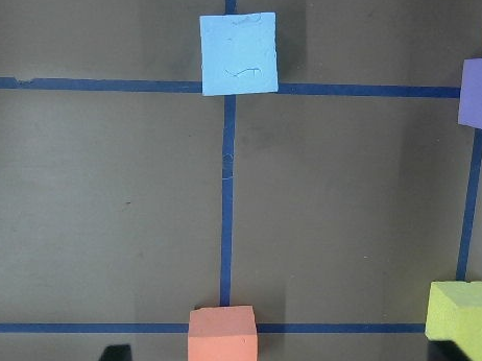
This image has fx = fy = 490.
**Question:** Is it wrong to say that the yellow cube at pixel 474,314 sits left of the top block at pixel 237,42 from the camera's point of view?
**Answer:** Yes.

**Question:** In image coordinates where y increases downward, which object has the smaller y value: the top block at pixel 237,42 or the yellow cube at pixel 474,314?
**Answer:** The top block.

